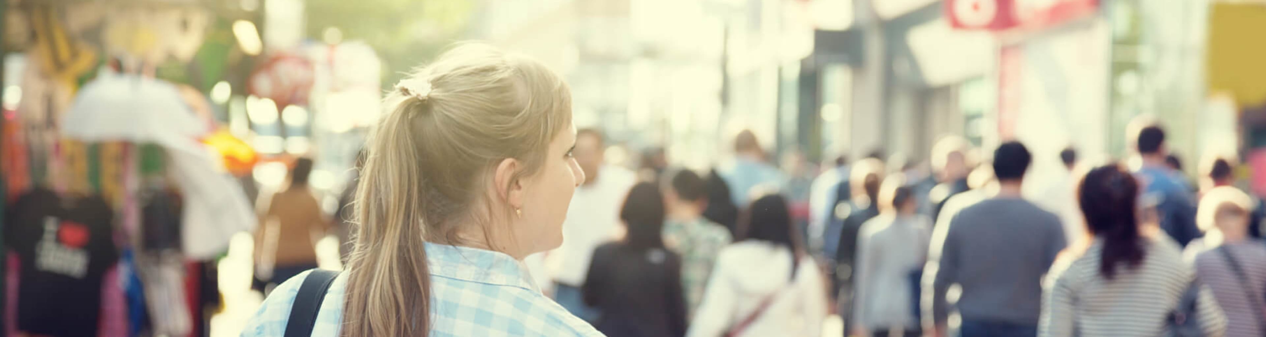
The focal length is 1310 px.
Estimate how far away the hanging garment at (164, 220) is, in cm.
797.7
